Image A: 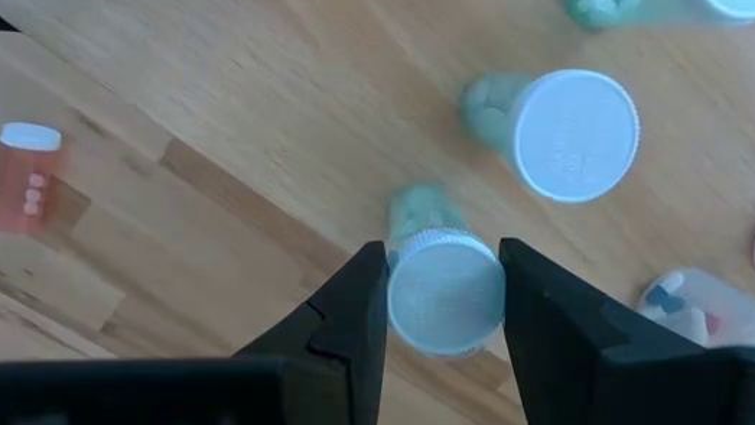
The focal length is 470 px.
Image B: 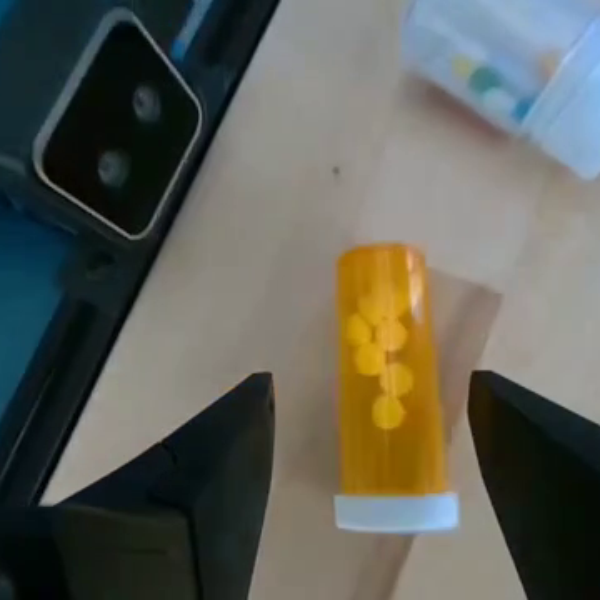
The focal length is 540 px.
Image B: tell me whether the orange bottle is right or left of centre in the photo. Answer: right
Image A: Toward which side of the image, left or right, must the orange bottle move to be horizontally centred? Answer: right
